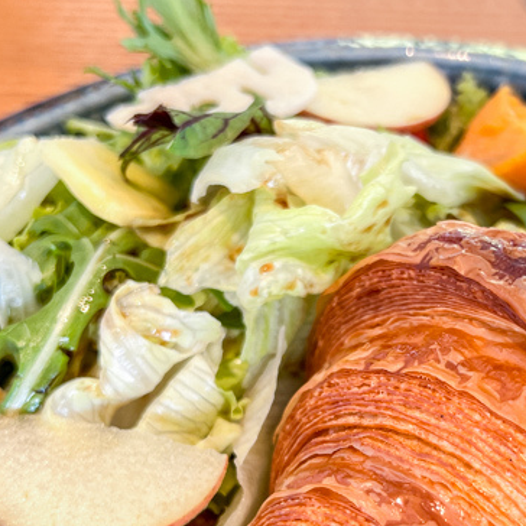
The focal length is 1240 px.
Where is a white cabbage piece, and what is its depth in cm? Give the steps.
Pixel: (341, 165)
Edges: (211, 159), (518, 194)
Apparent size = sqrt((518 - 211)**2 + (194 - 159)**2) = 309 px
True size ~ 7.3 cm
Depth = focal length * true size / apparent size = 1240 * 7.3 / 309 = 29.3 cm
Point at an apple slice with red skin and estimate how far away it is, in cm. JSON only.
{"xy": [71, 477], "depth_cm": 25.8}
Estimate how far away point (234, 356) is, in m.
0.296
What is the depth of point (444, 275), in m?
0.241
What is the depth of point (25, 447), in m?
0.260
